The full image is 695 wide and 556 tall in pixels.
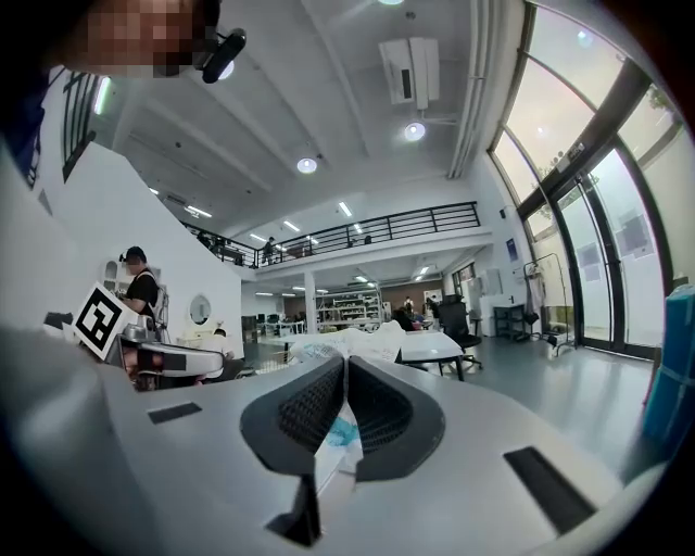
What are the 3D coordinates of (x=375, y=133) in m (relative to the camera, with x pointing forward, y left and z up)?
(3.719, -0.819, 4.090)

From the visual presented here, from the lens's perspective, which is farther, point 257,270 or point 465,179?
point 257,270

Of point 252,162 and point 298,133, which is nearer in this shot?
point 298,133

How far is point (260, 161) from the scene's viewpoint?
4352 millimetres

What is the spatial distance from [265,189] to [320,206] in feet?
7.38

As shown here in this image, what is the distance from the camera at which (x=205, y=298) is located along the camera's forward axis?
266.5 cm

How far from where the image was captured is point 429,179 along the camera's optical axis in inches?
174.43

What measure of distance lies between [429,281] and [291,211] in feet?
19.43

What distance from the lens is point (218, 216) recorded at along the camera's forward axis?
242.12 inches

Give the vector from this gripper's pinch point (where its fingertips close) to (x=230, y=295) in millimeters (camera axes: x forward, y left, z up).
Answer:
(3250, 2721, -411)

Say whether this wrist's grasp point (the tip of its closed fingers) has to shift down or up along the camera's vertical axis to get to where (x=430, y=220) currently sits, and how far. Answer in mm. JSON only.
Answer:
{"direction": "up", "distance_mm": 1646}

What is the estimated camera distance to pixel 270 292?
680.4cm

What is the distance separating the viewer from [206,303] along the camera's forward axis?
2.73 meters

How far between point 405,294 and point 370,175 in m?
4.59

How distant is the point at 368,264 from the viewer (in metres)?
4.92

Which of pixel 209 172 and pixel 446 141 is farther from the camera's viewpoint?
pixel 209 172

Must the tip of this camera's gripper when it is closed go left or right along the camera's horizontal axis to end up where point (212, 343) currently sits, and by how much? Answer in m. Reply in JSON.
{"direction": "left", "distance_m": 1.880}

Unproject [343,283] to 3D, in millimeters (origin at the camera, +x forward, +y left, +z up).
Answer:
(6387, 110, -305)

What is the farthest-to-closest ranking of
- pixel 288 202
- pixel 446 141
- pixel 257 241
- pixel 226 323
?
pixel 257 241
pixel 288 202
pixel 446 141
pixel 226 323

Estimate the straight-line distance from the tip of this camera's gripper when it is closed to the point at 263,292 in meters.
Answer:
7.43

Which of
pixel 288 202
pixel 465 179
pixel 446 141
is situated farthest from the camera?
pixel 288 202

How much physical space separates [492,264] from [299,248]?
605.7 cm

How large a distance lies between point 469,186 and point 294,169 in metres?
5.69

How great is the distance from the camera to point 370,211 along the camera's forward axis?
5.03 m

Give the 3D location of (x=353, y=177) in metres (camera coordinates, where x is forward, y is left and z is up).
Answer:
(4.934, -0.233, 3.293)

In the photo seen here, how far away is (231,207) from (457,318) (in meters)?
8.54

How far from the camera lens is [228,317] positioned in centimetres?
316.3
